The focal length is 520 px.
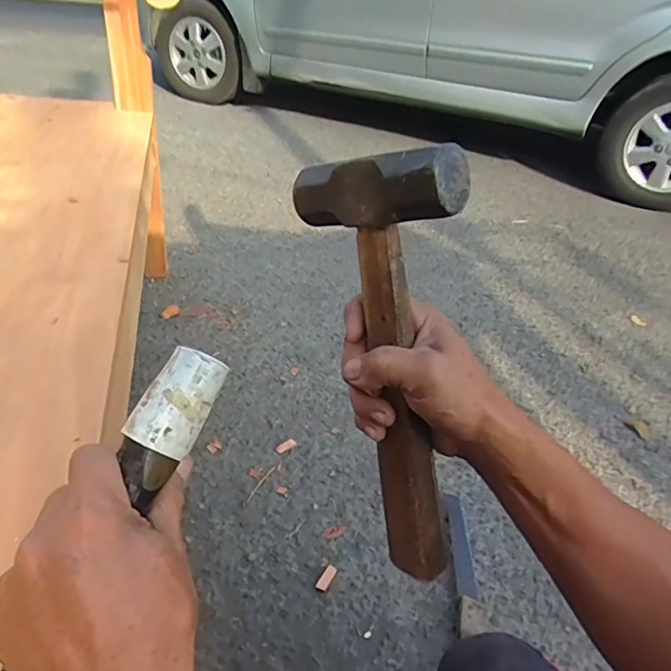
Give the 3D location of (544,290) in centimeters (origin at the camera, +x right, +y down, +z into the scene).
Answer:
(71.2, -15.2, 178.4)

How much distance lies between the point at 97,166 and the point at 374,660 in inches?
36.50

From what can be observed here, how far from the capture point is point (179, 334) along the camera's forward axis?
1340mm

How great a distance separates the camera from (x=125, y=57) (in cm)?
119.2

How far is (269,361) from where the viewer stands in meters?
1.284

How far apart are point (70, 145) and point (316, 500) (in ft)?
2.672

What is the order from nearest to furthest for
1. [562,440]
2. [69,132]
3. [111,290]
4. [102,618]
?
[102,618], [111,290], [69,132], [562,440]

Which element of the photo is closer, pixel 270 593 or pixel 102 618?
pixel 102 618

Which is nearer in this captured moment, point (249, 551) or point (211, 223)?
point (249, 551)

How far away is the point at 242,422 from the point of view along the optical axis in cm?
109.7

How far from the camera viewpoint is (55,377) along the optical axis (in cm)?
51.3

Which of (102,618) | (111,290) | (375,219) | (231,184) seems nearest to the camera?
(102,618)

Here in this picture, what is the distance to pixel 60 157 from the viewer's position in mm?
951

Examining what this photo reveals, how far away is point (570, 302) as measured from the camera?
1755 mm

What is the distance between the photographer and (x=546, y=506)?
33.8 centimetres

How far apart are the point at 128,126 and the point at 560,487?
1158mm

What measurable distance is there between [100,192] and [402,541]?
73.3cm

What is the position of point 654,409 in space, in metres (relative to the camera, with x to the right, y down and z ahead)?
(0.802, 0.187, 1.318)

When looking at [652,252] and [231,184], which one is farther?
[231,184]

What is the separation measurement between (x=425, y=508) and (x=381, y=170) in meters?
0.234

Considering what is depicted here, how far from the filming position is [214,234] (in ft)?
6.310

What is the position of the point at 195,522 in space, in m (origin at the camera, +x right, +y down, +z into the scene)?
(-0.236, 0.315, 0.885)

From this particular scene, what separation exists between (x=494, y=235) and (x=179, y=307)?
134.9cm
